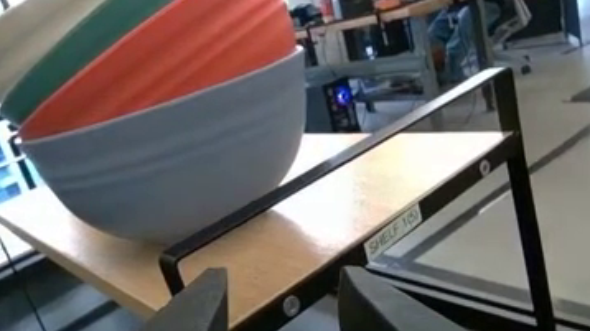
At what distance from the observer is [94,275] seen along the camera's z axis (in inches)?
9.06

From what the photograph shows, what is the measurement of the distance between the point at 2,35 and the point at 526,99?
141.00 inches

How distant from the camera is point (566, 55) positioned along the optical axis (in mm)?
4062

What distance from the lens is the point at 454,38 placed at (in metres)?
3.001

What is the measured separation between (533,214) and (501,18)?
3.120 metres

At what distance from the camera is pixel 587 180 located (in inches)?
90.05

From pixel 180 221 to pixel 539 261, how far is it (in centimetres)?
21.0

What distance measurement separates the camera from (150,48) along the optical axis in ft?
0.672

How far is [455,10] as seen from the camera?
9.732 feet

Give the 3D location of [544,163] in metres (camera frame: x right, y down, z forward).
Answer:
(1.125, -0.001, 2.543)

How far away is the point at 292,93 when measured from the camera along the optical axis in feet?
0.810

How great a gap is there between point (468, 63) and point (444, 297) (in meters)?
2.885

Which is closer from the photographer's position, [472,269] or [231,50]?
[231,50]

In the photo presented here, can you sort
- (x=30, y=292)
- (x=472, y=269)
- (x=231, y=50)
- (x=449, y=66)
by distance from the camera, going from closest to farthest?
(x=231, y=50) < (x=30, y=292) < (x=472, y=269) < (x=449, y=66)

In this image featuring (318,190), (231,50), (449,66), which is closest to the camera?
(231,50)

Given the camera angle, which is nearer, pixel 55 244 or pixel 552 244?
pixel 55 244

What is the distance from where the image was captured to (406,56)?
2.967 metres

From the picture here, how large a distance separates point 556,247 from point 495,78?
181.4 cm

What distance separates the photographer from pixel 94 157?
0.220 meters

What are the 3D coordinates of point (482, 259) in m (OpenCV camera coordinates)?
(0.651, 0.333, 1.920)

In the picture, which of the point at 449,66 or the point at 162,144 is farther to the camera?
the point at 449,66

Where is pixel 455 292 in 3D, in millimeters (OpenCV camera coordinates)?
(114, 91, 388)

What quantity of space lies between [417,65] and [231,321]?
286.4 centimetres
